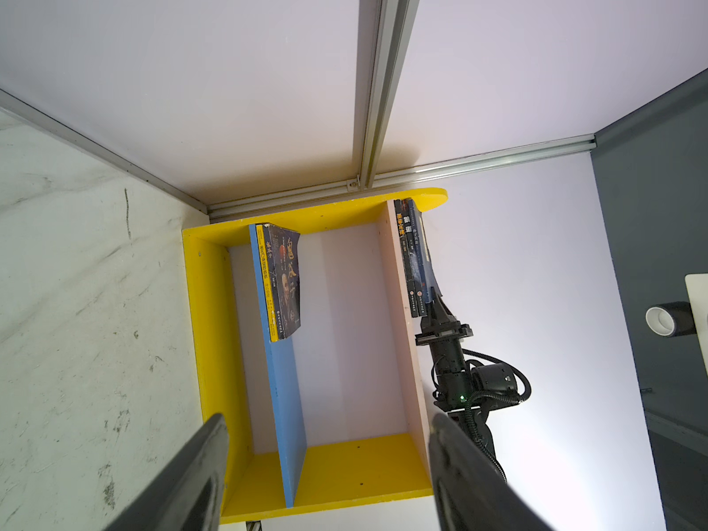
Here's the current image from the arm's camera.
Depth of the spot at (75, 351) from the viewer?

30.2 cm

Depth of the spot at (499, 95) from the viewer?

48.7 cm

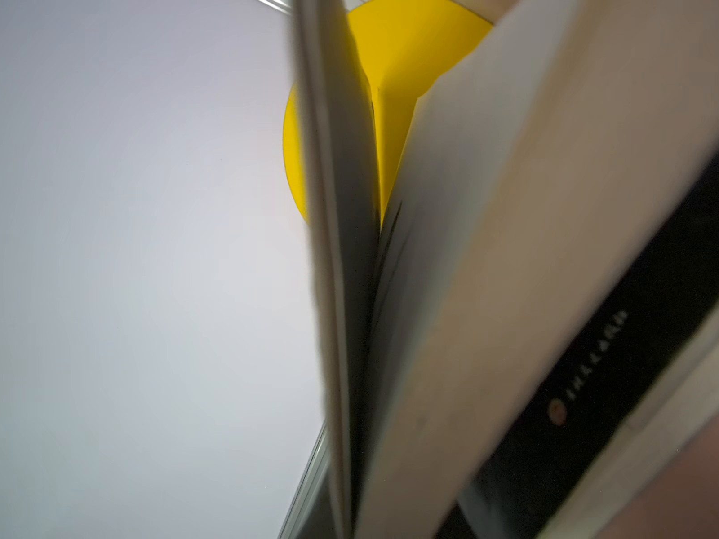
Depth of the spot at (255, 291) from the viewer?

39.4 cm

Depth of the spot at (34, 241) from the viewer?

35.4 cm

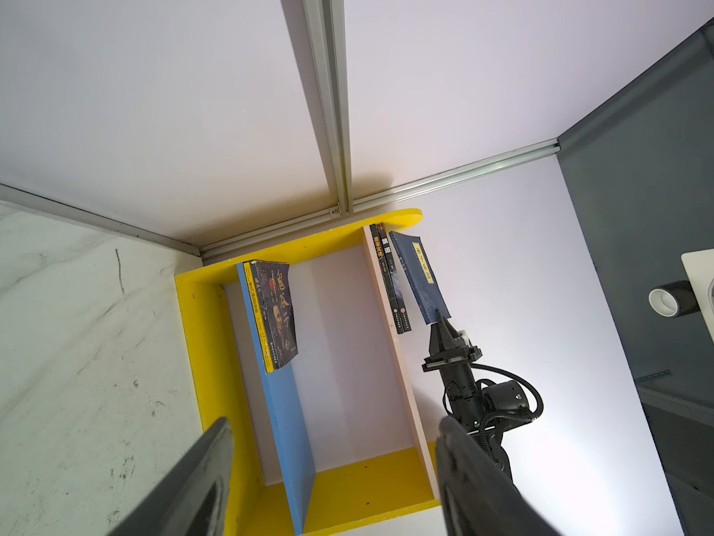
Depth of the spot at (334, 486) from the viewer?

67.8 cm

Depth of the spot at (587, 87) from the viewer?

55.9 cm

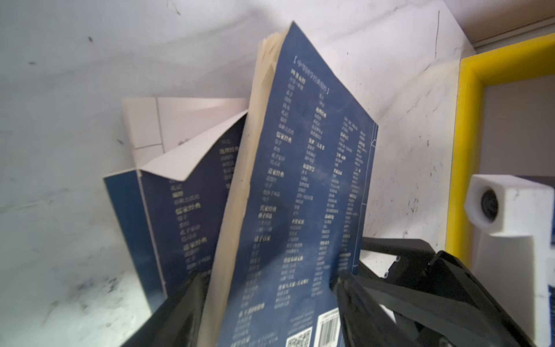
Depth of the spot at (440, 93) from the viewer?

34.4 cm

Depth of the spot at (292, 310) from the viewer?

11.3 cm

